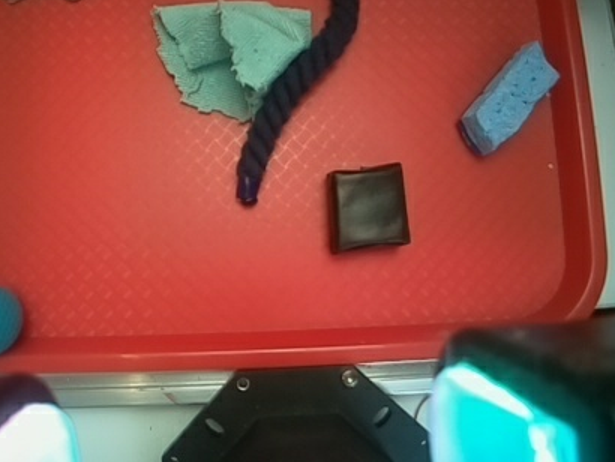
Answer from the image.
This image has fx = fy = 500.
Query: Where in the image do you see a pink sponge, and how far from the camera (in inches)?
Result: I can't answer that: there isn't a pink sponge in the photo.
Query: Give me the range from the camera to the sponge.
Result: 12.1 inches
